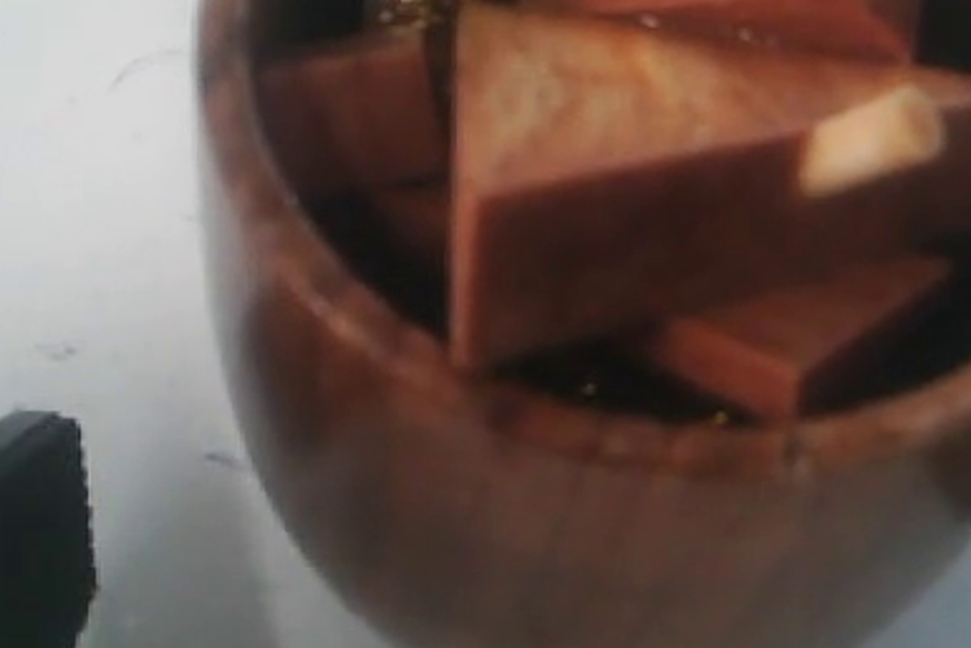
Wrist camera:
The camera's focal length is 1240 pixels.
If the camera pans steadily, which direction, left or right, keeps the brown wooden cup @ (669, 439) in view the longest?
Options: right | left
right
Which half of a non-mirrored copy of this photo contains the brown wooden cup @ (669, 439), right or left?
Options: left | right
right
